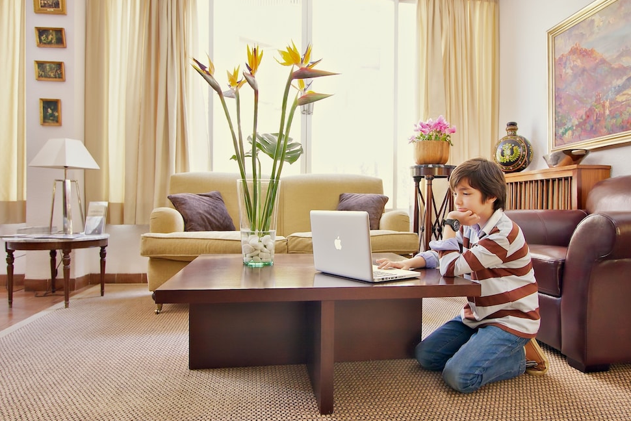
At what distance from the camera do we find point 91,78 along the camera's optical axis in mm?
3389

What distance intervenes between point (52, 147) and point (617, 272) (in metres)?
3.21

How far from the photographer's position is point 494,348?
4.49 feet

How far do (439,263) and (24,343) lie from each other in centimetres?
188

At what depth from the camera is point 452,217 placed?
142 centimetres

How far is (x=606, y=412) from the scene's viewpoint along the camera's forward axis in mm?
1246

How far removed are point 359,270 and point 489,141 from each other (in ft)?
10.6

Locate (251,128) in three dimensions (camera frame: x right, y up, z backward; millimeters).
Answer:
(-577, 737, -3720)

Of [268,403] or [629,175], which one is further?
[629,175]

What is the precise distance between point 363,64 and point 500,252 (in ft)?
9.83

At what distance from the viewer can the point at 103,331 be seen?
6.90ft

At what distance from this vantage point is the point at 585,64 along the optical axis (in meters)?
2.92

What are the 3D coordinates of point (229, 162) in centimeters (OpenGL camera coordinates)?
(-78, 43, -373)

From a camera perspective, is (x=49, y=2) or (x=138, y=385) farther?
(x=49, y=2)

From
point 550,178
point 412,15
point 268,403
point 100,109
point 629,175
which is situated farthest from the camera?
point 412,15

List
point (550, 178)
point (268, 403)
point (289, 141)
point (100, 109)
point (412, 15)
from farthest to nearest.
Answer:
point (412, 15) > point (100, 109) > point (550, 178) > point (289, 141) > point (268, 403)

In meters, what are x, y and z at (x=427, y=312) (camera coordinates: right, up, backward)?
(0.68, -0.61, -2.50)

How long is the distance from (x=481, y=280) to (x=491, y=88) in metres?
3.12

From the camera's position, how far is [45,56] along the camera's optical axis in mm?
3141

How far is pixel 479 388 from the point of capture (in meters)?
1.40

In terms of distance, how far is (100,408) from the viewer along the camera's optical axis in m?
1.25

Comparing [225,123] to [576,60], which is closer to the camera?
[576,60]

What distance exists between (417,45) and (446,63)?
32cm
